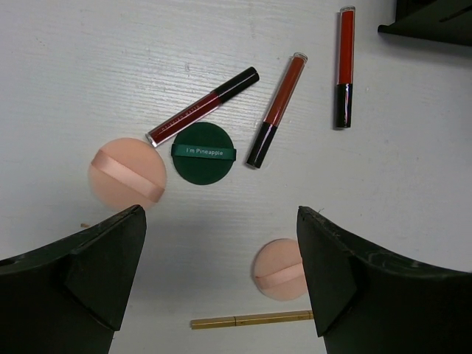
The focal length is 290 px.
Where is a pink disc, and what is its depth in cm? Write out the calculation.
Position in the image: (279, 274)
Edge pixels: (272, 241), (283, 300)
Apparent size = sqrt((283 - 272)**2 + (300 - 241)**2) = 60 px
True size ~ 5.8 cm
Depth = focal length * true size / apparent size = 290 * 5.8 / 60 = 28.0 cm
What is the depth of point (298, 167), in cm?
26.5
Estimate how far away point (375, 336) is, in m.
0.07
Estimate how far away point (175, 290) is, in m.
0.25
